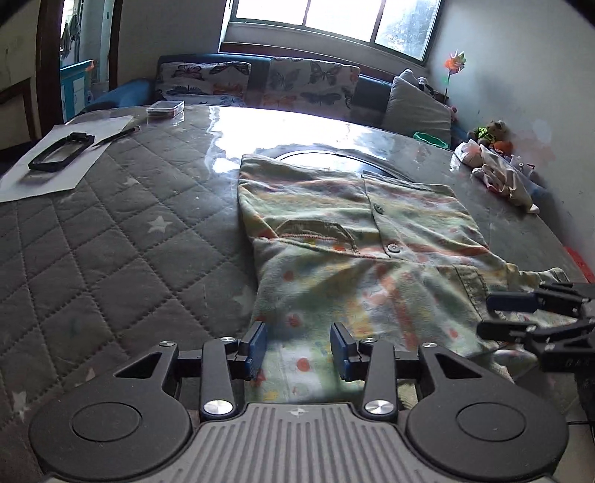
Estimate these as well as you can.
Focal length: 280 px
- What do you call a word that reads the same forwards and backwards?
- A word that reads the same both ways is called a palindrome.
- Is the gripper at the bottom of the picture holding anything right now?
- Its jaws are open and don't appear to be gripping anything, though they are right by the near edge of the cloth.
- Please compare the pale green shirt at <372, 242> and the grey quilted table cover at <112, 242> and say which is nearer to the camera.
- The grey quilted table cover sits closer.
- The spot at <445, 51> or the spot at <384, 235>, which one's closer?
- I'd say the spot at <384, 235>.
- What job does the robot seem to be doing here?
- It seems to be handling or folding a patterned shirt laid out on a table.
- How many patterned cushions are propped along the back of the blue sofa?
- There are two patterned cushions along the back of the sofa.
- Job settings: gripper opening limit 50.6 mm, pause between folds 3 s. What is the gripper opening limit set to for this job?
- The gripper opening limit is set to 50.6 mm.
